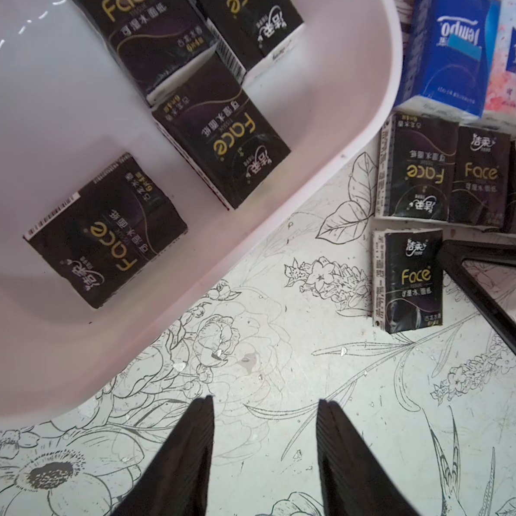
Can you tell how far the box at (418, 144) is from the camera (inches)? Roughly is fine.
The box at (418, 144) sits about 7 inches away.
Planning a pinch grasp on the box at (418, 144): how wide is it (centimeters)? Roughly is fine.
5 centimeters wide.
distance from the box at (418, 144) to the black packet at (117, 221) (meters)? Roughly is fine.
I get 0.18 meters.
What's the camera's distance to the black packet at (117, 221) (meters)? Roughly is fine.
I'd estimate 0.15 meters.
